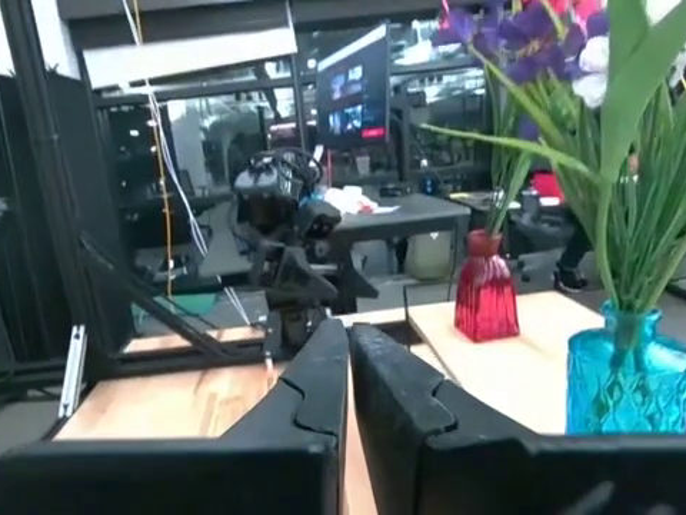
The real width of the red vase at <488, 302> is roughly 5.5 centimetres.
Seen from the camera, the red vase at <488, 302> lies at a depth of 48.1 centimetres.
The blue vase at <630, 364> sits 26.0 centimetres from the camera.
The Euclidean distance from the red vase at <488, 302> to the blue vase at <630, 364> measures 22.2 centimetres.
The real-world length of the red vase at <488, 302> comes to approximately 11.6 centimetres.
